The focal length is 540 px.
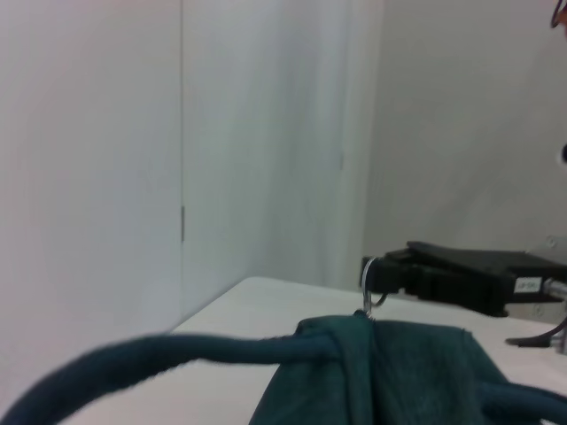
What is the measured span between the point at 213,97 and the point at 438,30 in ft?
2.481

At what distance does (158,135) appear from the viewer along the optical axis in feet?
1.712

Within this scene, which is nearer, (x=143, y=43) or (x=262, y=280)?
(x=143, y=43)

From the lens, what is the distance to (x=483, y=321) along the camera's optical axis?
66.1 centimetres

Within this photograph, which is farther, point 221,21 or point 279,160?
point 279,160

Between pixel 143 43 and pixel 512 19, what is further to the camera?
pixel 512 19

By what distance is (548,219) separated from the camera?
3.816ft

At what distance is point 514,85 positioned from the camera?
114.8 centimetres

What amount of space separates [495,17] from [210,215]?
0.837 meters

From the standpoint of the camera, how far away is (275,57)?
0.737 m

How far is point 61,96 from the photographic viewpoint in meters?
0.407

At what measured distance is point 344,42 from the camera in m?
0.994

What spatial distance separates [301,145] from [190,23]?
0.363m

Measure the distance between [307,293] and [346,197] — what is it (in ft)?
1.501

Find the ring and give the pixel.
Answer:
[368, 303]

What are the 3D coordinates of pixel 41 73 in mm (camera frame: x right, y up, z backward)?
(-168, 101, -387)

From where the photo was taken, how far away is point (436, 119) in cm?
121.4

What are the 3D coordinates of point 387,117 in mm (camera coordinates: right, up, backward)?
(254, 226, -1254)
